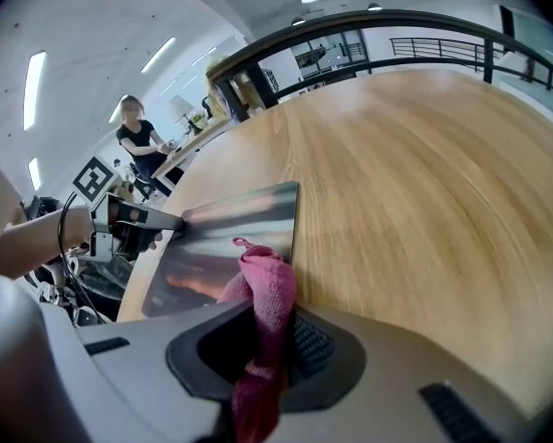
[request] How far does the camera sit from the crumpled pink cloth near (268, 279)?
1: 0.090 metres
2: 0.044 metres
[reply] 1
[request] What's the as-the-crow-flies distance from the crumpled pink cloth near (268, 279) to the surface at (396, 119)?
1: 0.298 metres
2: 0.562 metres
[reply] 1
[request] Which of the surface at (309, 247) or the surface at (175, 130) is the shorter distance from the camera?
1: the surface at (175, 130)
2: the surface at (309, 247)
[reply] 2
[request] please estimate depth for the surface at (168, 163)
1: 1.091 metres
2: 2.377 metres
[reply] 1
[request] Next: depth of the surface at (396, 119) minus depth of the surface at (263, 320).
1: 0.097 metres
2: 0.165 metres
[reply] 1
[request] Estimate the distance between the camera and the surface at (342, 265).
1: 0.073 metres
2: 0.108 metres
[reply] 2
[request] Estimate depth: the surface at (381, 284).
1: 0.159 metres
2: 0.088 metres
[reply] 2
